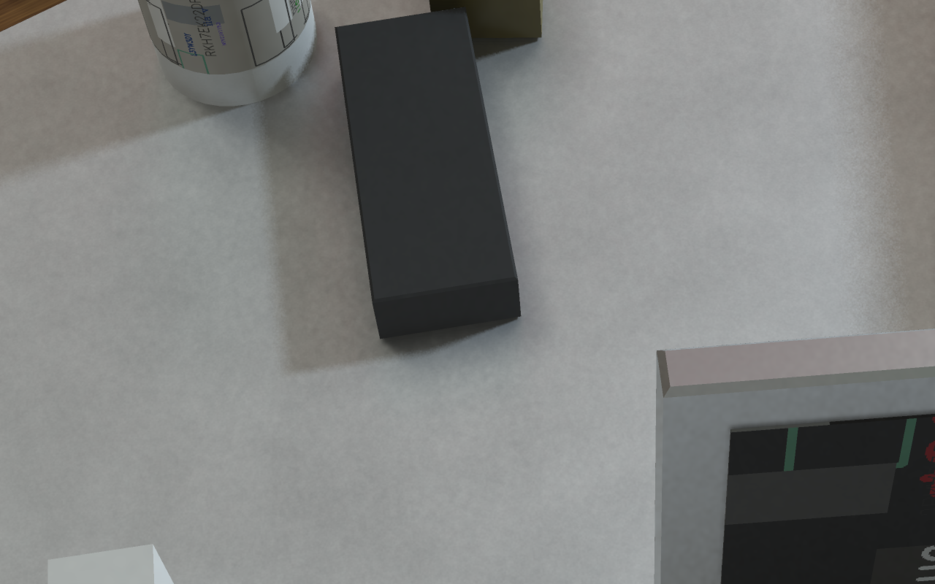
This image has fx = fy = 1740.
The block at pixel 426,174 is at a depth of forty-eight centimetres.
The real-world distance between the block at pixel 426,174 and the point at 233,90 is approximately seven centimetres.
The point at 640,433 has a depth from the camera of forty-six centimetres.
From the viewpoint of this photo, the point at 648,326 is forty-seven centimetres away.
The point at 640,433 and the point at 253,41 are sixteen centimetres apart.
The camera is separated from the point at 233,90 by fifty-two centimetres.
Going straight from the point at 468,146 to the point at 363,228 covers four centimetres.
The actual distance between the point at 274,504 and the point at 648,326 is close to eleven centimetres.
